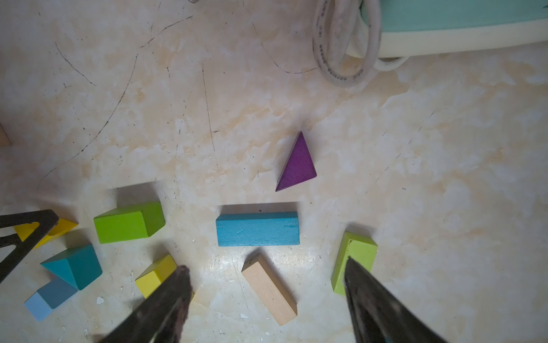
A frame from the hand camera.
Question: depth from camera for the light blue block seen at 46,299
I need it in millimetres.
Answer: 236 mm

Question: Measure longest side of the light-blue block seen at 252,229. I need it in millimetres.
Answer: 89 mm

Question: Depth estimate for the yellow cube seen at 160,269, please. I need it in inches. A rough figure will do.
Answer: 9 in

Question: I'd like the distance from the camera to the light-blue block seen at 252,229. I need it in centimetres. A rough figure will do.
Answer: 21 cm

